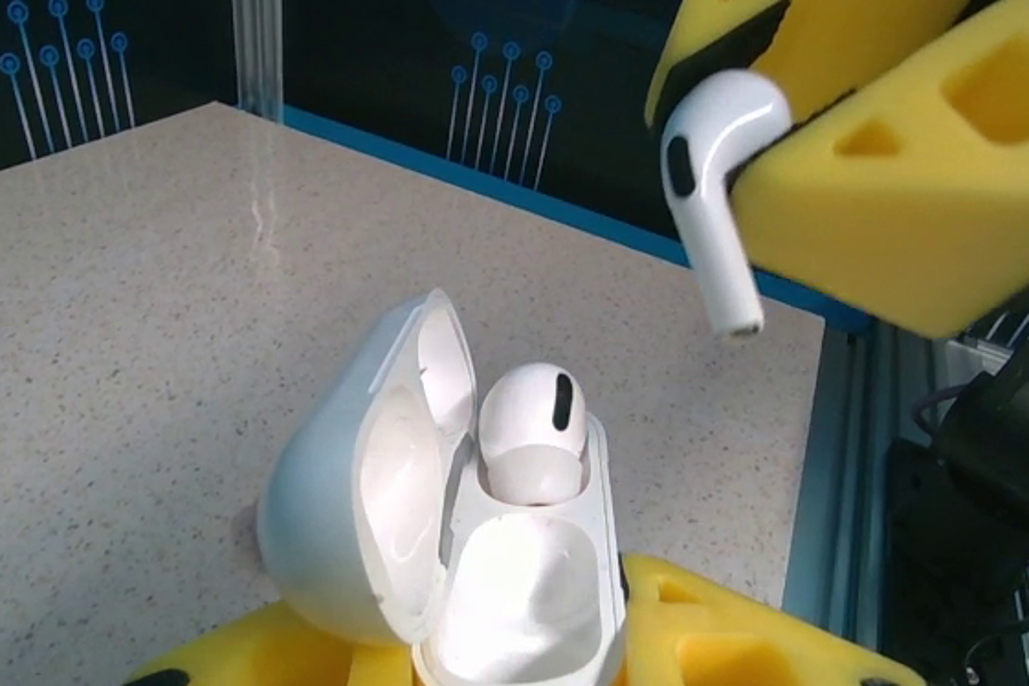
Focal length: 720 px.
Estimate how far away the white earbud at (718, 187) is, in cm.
8.5
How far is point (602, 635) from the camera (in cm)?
6.8
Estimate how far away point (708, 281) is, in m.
0.084
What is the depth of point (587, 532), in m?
0.082
